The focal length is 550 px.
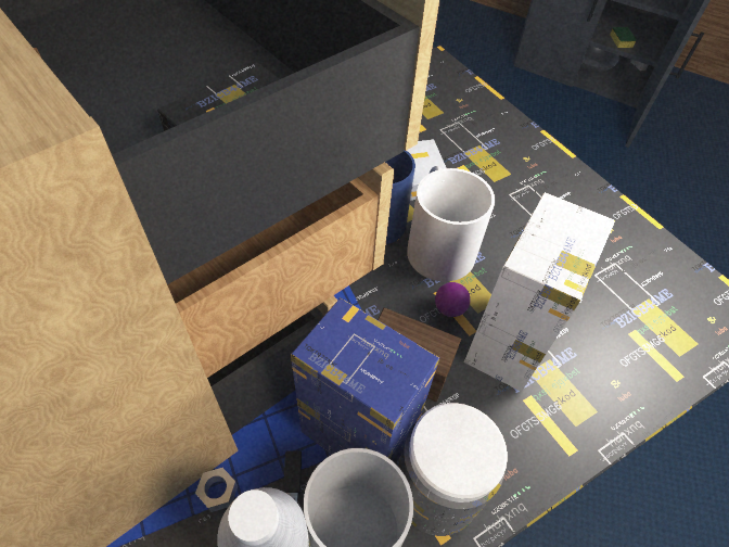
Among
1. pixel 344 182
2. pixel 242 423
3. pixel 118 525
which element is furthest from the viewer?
pixel 242 423

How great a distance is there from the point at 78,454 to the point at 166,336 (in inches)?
4.21

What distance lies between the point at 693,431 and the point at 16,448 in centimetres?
156.2

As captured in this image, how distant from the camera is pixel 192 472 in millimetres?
502

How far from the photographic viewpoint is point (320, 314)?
1.686ft

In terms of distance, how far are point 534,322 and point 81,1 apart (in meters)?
0.519

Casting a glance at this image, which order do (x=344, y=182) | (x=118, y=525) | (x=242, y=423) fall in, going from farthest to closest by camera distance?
(x=242, y=423), (x=118, y=525), (x=344, y=182)

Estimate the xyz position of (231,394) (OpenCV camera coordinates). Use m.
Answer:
(-0.118, 0.107, 0.483)

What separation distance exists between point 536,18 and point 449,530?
2166 millimetres

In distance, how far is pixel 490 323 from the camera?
1.761ft

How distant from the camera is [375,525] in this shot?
1.657 feet

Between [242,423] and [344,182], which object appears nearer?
[344,182]

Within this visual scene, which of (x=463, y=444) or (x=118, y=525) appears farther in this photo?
(x=118, y=525)

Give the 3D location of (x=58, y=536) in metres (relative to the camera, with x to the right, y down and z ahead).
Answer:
(-0.236, 0.203, 0.415)

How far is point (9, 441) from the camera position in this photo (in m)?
0.307

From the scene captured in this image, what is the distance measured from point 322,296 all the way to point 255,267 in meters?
0.105

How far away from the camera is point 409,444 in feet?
1.461

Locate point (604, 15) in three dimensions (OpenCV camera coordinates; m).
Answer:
(0.959, -1.030, 2.255)

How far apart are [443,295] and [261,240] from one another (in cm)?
21.9

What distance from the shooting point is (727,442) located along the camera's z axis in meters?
1.430

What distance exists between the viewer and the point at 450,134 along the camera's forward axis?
83.9cm

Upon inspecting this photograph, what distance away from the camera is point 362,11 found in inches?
13.88
